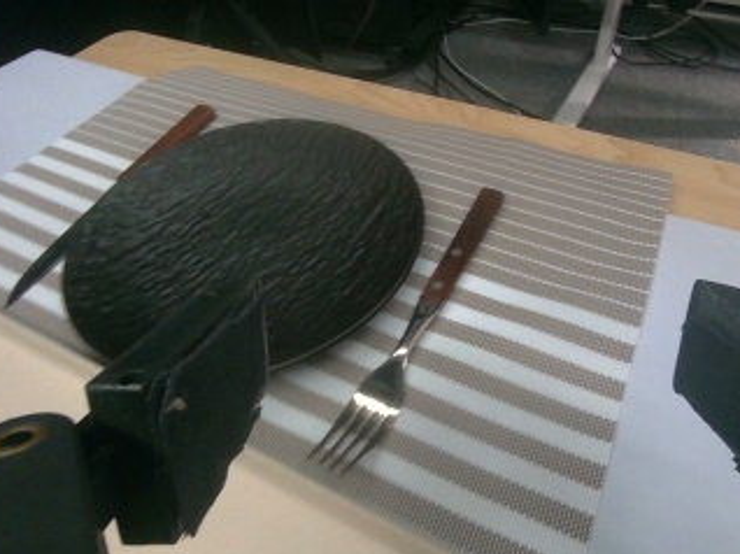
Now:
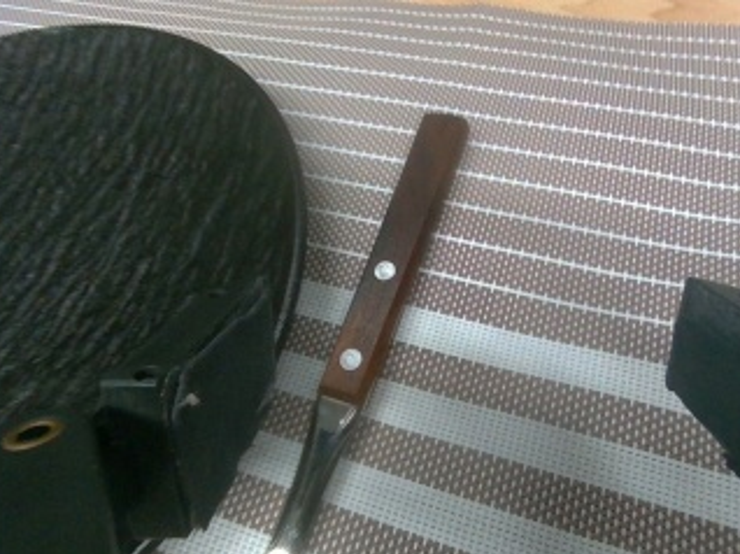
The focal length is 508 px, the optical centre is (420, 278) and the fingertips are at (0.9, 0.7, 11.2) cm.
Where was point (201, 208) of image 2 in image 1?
[366, 213]
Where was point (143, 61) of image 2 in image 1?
[339, 143]
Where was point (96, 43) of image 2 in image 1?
[315, 130]
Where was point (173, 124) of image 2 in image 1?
[353, 174]
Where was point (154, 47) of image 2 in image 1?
[348, 136]
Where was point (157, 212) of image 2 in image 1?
[342, 213]
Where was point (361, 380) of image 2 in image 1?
[441, 296]
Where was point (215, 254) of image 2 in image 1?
[374, 233]
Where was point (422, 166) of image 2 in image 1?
[479, 212]
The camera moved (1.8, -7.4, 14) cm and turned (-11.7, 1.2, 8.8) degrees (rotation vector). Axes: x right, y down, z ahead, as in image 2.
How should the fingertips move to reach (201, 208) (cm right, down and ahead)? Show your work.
Same point in image 1: (366, 213)
Lens distortion: small
With the camera's turn undone = (366, 213) rotated by (11.7, -1.2, -8.8) degrees = (334, 114)
Shift in x = 334 − 201 = 133 px
Pixels from centre = 334 − 420 = -86 px
Depth = (focal length × move right − pixels from centre × move ahead) ÷ shift = (508 × 1.8 − (-86) × 14) ÷ 133 = (914.4 − (-1204)) ÷ 133 = 2118.4 ÷ 133 = 15.9 cm
Right of the camera = (x − centre x) × depth ÷ focal length = (201 − 420) × 15.9 ÷ 508 = -6.9 cm
Down from the camera = (y − centre y) × depth ÷ focal length = (208 − 278) × 15.9 ÷ 508 = -2.2 cm
From the fingertips = (right, down, depth) − fingertips = (-6.9, -2.2, 15.9) − (0.9, 0.7, 11.2) = (-7.8, -2.9, 4.7) cm
Between the fingers? no
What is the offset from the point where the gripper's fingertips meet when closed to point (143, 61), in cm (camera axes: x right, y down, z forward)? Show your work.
Same point in image 1: (339, 143)
Lens distortion: small
With the camera's turn undone = (339, 143) rotated by (11.7, -1.2, -8.8) degrees = (292, 40)
Shift in x = 292 − 143 = 149 px
Pixels from centre = 292 − 420 = -128 px
Depth = (focal length × move right − pixels from centre × move ahead) ÷ shift = (508 × 1.8 − (-128) × 14) ÷ 149 = (914.4 − (-1792)) ÷ 149 = 2706.4 ÷ 149 = 18.2 cm
Right of the camera = (x − centre x) × depth ÷ focal length = (143 − 420) × 18.2 ÷ 508 = -9.9 cm
Down from the camera = (y − centre y) × depth ÷ focal length = (61 − 278) × 18.2 ÷ 508 = -7.8 cm
From the fingertips = (right, down, depth) − fingertips = (-9.9, -7.8, 18.2) − (0.9, 0.7, 11.2) = (-10.8, -8.5, 7.0) cm
Between the fingers? no
